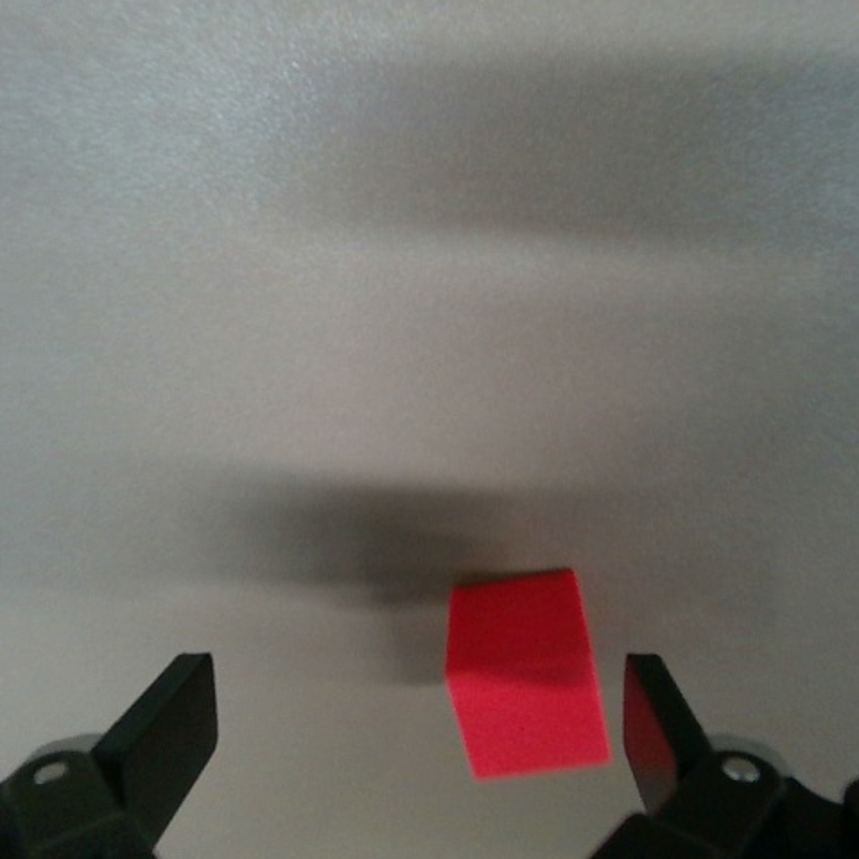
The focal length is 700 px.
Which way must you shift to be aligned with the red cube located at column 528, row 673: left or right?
Right
